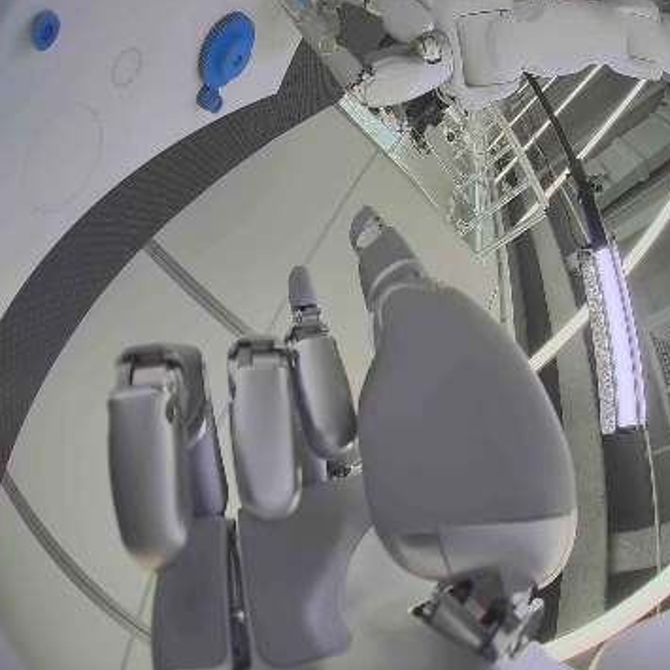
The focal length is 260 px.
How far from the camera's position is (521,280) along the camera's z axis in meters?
2.063

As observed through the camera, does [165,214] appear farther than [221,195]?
No

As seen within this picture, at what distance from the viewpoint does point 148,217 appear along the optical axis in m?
0.253

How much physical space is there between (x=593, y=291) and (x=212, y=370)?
1313mm

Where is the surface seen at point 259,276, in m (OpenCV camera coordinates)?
(-0.315, -0.191, 1.026)

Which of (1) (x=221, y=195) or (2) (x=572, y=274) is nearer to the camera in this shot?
(1) (x=221, y=195)

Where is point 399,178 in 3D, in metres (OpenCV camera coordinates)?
(0.273, -0.555, 1.011)

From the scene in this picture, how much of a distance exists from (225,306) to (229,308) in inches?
0.68

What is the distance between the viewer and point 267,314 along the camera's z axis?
3.473 feet

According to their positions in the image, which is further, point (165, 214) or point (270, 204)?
point (270, 204)

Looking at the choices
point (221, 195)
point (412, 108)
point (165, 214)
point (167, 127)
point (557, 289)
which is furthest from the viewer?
point (557, 289)

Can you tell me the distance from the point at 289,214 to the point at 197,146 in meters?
0.774

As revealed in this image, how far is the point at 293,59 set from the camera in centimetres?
28.0

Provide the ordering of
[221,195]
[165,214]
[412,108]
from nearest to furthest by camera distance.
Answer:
1. [165,214]
2. [221,195]
3. [412,108]

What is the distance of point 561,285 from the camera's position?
164.2cm

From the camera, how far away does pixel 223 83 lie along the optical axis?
0.184 meters

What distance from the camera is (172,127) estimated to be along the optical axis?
189 millimetres

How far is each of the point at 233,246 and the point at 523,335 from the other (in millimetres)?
2286

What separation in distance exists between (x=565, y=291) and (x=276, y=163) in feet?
7.648

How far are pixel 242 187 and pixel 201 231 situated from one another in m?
0.223

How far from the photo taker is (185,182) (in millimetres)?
284

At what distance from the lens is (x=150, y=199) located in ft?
0.767

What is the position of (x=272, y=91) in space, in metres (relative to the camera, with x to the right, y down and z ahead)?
(-0.102, -0.286, 0.306)
